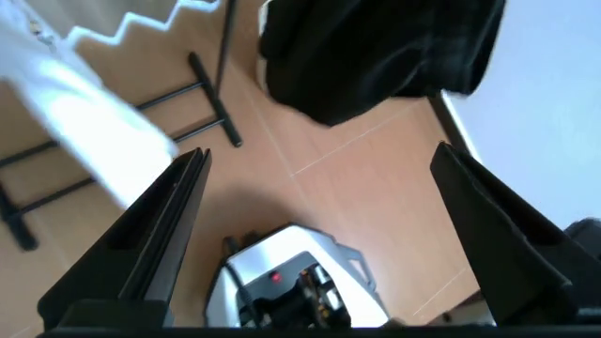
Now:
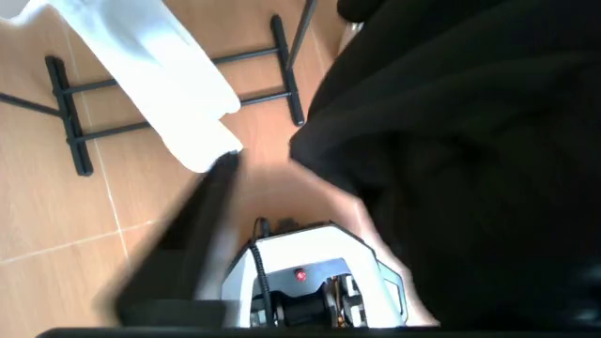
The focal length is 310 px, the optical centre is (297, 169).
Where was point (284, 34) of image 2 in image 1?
[204, 68]
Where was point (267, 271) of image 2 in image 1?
[245, 283]
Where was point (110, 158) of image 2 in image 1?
[55, 224]
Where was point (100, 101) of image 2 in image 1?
[32, 171]
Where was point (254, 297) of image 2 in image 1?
[240, 310]
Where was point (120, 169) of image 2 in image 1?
[70, 233]
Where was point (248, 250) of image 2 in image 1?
[223, 268]
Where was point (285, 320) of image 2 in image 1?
[272, 323]
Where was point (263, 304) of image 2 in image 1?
[249, 315]
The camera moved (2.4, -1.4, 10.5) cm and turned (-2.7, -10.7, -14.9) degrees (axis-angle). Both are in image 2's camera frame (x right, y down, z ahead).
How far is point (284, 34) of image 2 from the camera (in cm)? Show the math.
In image 1: (204, 68)
Lens distortion: small
Without the rotation = (204, 68) rotated by (2.7, 10.7, 14.9) degrees = (293, 42)
Parallax in x = 293 - 284 = 9 px, too small to triangulate
Depth by eye ≈ 111.7 cm
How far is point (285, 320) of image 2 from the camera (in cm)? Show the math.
In image 1: (272, 323)
Lens distortion: small
Without the rotation = (272, 323) rotated by (2.7, 10.7, 14.9) degrees = (293, 300)
Parallax in y = 300 - 320 = -20 px
Pixels from centre = 300 - 169 = 131 px
Depth = (focal length * move down - pixels from centre * move ahead) / parallax = (310 * (-1.4) - 131 * 10.5) / (-20) = (-434 - 1375.5) / (-20) = -1809.5 / (-20) = 90.5 cm
